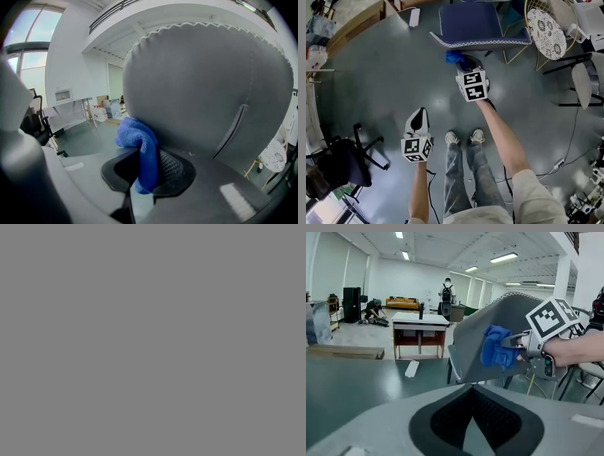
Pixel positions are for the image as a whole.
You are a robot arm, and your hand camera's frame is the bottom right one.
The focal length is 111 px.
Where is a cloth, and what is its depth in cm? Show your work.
Location: (495, 349)
Edges: (483, 344), (519, 351)
Size in the image = sqrt((519 - 483)^2 + (351 - 344)^2) = 37 px
Physical size: about 10.8 cm
Depth = focal length * physical size / size in the image = 111 * 10.8 / 37 = 32.4 cm
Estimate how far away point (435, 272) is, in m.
4.743
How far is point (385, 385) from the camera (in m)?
0.760
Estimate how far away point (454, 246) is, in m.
3.338
